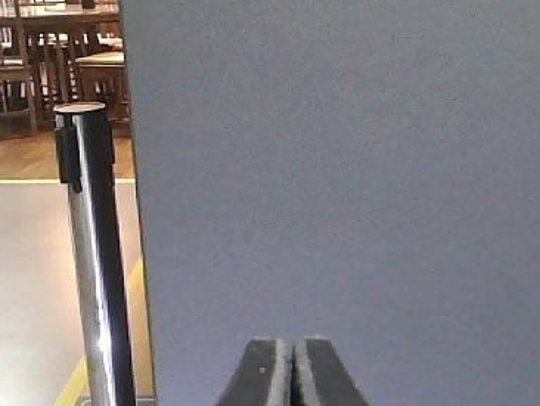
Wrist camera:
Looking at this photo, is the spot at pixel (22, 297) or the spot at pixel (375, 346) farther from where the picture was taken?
spot at pixel (22, 297)

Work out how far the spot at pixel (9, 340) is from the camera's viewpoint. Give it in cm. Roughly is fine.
212

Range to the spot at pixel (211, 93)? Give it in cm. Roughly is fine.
50

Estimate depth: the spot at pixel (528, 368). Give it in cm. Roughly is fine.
54

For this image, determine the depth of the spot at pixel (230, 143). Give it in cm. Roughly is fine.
51

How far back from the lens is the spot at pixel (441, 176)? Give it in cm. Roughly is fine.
50

